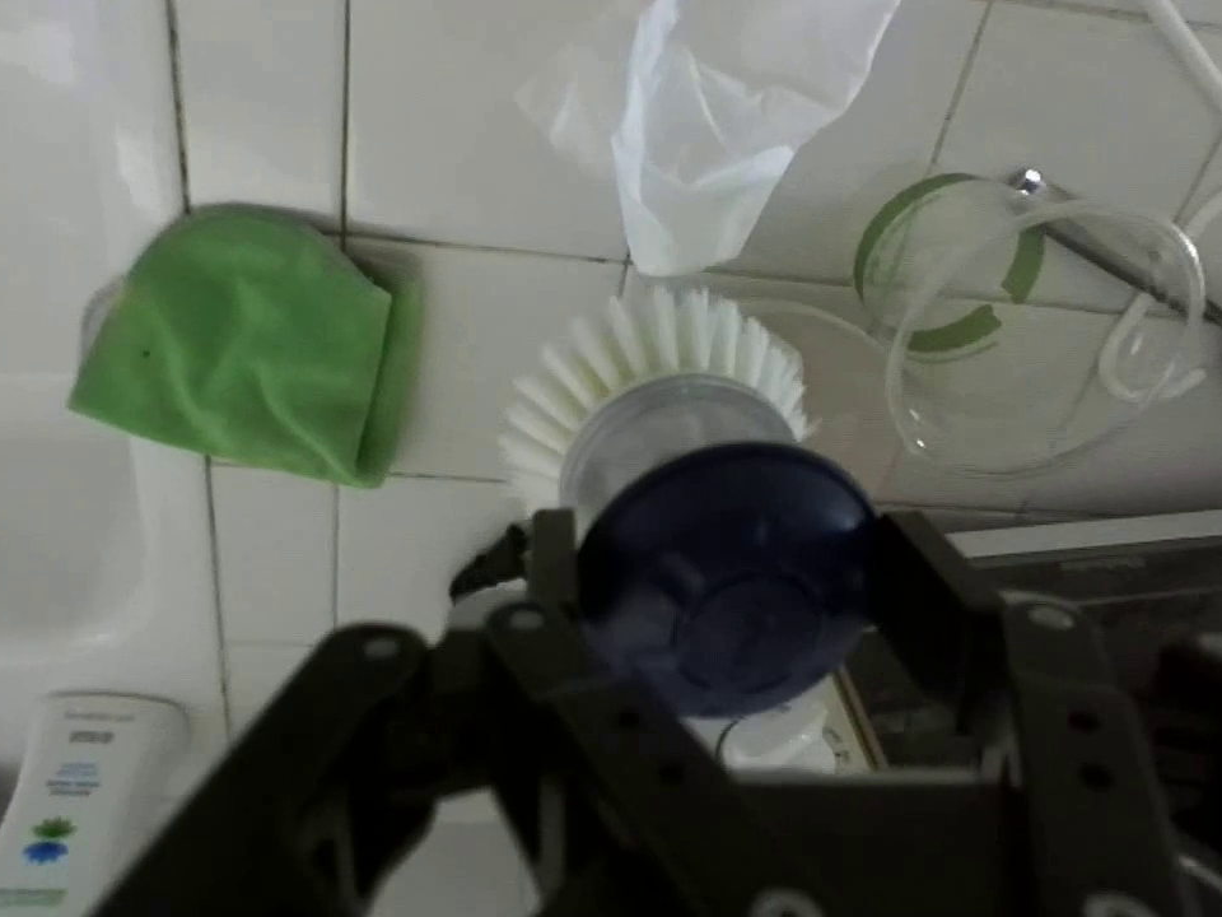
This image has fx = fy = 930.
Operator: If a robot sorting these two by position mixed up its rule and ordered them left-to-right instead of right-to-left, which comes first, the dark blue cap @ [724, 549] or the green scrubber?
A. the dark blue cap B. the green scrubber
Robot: B
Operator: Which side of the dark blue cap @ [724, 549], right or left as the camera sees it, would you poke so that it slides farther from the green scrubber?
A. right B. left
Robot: B
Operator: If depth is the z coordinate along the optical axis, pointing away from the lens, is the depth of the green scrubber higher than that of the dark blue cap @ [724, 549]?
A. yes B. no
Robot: A
